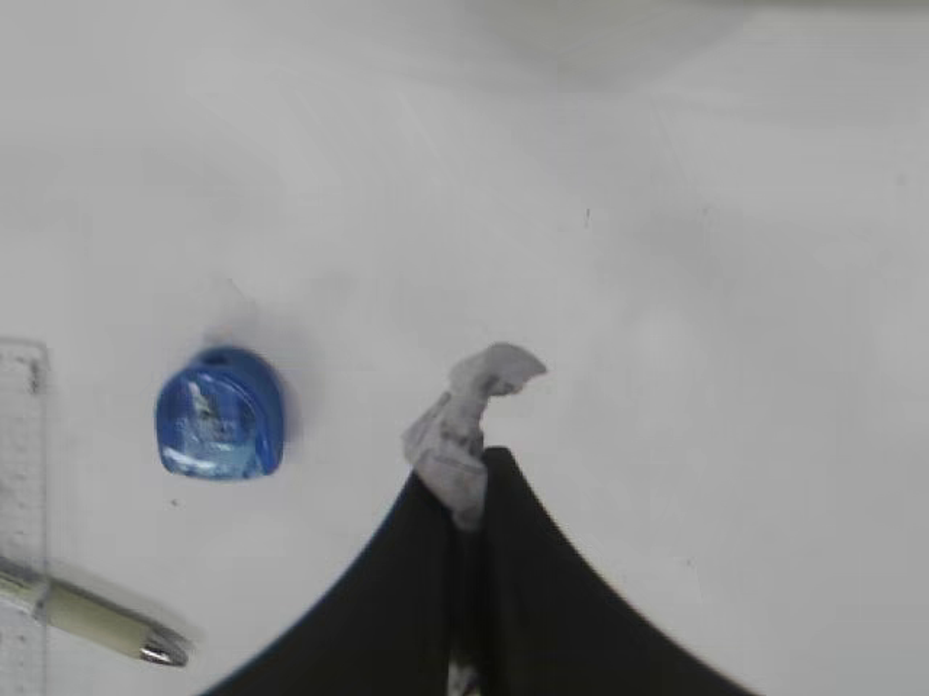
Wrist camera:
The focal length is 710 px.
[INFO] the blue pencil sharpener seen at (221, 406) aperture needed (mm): 38
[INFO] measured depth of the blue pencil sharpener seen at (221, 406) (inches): 8.6
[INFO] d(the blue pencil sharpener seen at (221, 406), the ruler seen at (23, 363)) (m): 0.073
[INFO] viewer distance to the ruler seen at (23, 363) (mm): 236
